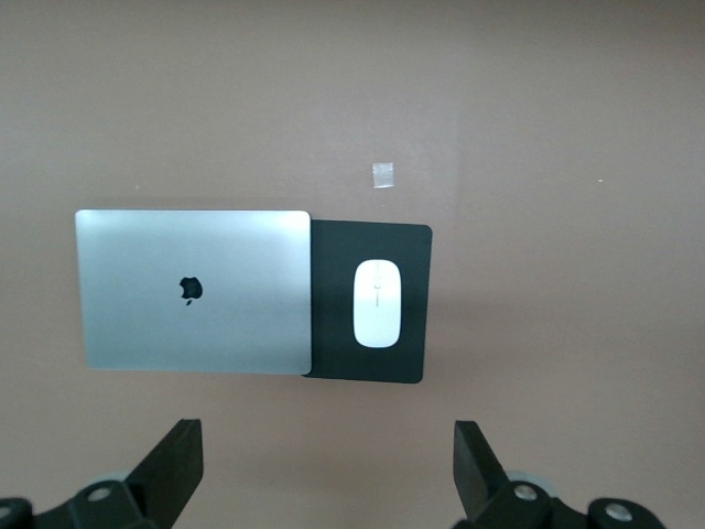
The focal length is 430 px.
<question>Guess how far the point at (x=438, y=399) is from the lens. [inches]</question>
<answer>Around 22.1 in.</answer>
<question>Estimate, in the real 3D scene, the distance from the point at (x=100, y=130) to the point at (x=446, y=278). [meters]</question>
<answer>They're about 0.476 m apart.</answer>
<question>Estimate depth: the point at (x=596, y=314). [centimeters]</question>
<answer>Maybe 53.7 cm.</answer>
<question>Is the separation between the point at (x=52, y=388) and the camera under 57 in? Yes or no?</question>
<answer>Yes.</answer>
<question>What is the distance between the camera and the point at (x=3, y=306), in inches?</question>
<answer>I'd say 22.5 in.</answer>
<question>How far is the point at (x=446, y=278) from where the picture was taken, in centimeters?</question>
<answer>Roughly 53.9 cm.</answer>
